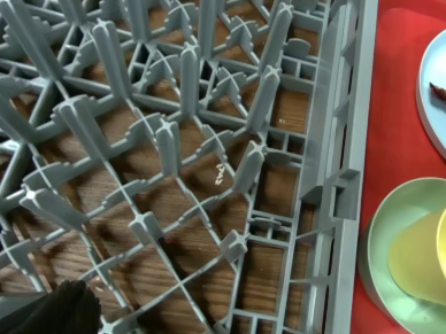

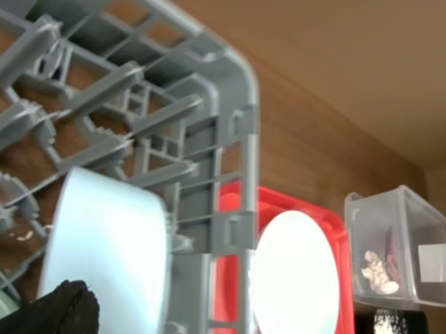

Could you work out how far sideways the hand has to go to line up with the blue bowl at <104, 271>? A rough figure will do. 7 centimetres left or so.
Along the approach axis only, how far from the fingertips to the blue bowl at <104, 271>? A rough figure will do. Roughly 5 centimetres.
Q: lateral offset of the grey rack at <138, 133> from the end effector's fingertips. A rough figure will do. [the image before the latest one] Close to 10 centimetres left.
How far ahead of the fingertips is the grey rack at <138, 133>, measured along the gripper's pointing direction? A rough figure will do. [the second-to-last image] Looks like 19 centimetres.
